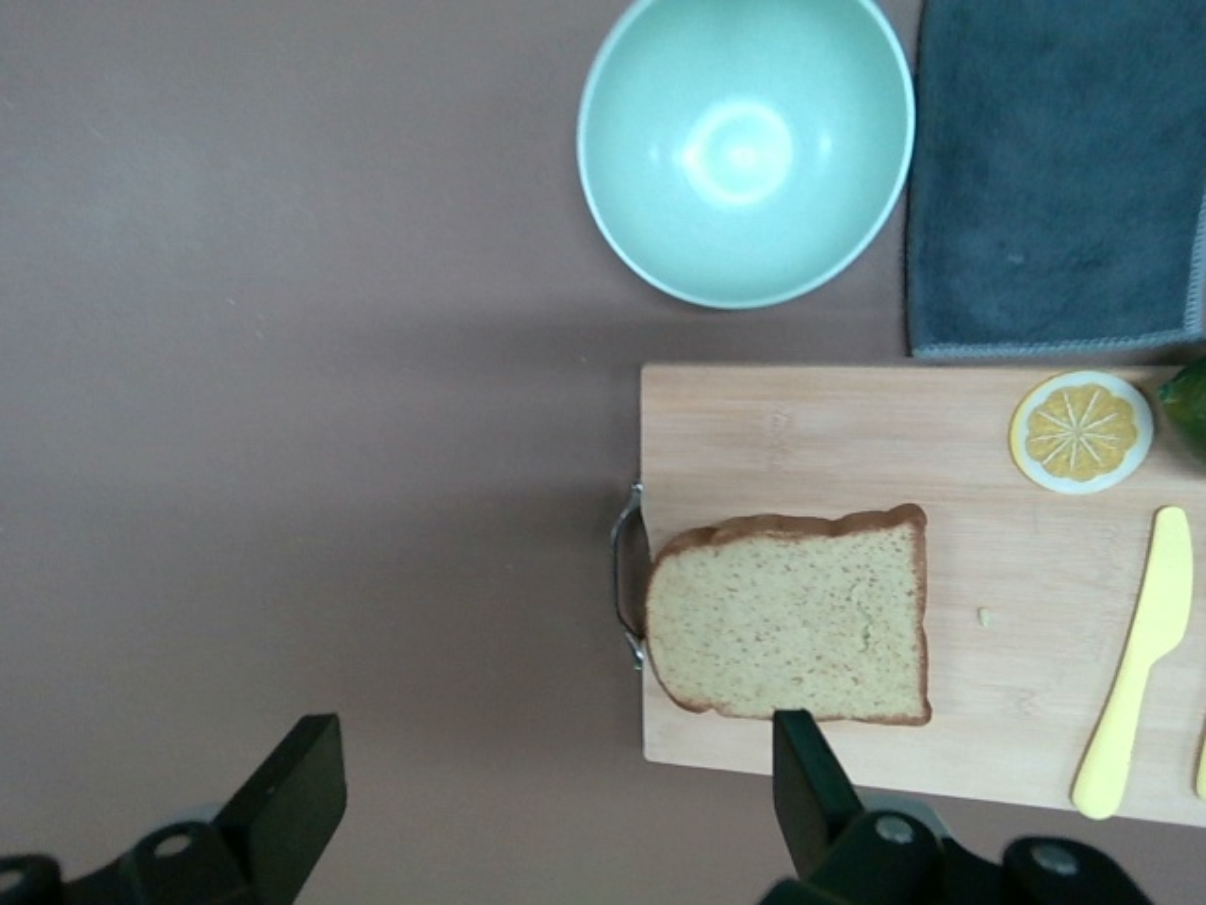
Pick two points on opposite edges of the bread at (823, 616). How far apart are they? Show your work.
Actual size ~ 13.8 cm
Edges: (646, 620), (922, 614)
Size in the image = sqrt((922 - 646)**2 + (620 - 614)**2) = 276 px
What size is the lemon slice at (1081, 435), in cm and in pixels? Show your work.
Actual size ~ 5.7 cm
Edges: (1081, 372), (1081, 493)
Size in the image = 493 - 372 = 121 px
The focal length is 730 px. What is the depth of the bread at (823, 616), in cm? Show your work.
Depth = focal length * actual size / size in the image = 730 * 13.8 / 276 = 36.5 cm
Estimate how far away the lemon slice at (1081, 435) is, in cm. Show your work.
Depth = focal length * actual size / size in the image = 730 * 5.7 / 121 = 34.4 cm
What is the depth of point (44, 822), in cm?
57.5
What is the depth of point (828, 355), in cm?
36.1
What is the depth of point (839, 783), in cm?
11.7
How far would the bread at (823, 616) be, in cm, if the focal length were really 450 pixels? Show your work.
Depth = focal length * actual size / size in the image = 450 * 13.8 / 276 = 22.5 cm
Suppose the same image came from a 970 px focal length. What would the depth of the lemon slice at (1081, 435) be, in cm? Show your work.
Depth = focal length * actual size / size in the image = 970 * 5.7 / 121 = 45.7 cm
